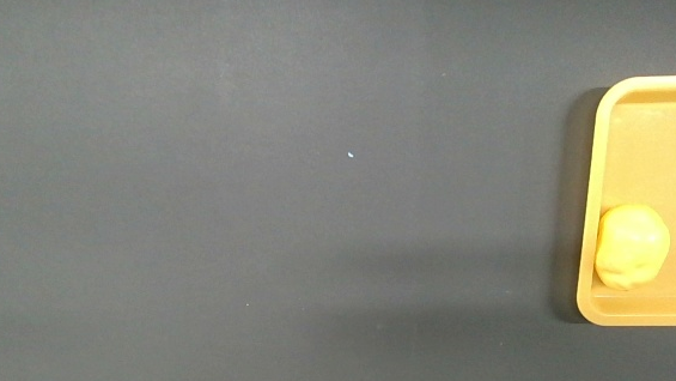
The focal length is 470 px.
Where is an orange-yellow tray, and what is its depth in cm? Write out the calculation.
Pixel: (643, 126)
Opposite edges: (634, 78), (634, 325)
Size in the image = 325 - 78 = 247 px
Real size ≈ 26.3 cm
Depth = focal length · real size / size in the image = 470 · 26.3 / 247 = 50.0 cm
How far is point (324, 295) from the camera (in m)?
0.55
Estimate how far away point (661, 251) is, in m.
0.47
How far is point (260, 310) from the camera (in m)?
0.56
